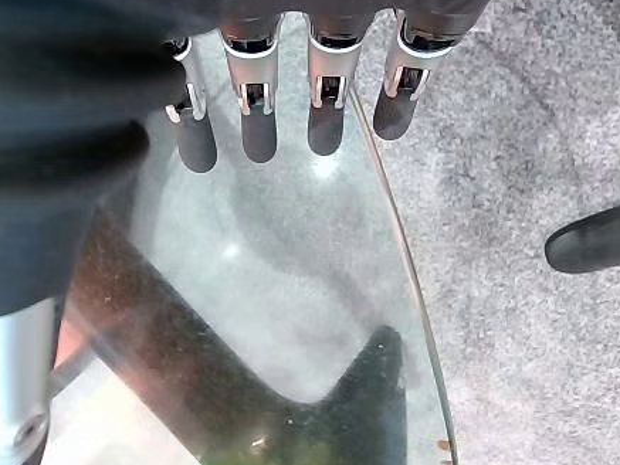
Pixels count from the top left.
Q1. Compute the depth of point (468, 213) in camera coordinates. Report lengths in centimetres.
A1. 61 cm

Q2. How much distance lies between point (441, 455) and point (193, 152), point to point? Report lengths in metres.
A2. 0.25 m

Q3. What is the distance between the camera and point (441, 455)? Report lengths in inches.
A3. 11 in

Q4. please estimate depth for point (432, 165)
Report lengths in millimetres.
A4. 598 mm

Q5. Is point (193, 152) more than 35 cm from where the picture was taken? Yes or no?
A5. no

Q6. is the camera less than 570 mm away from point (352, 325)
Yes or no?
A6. yes

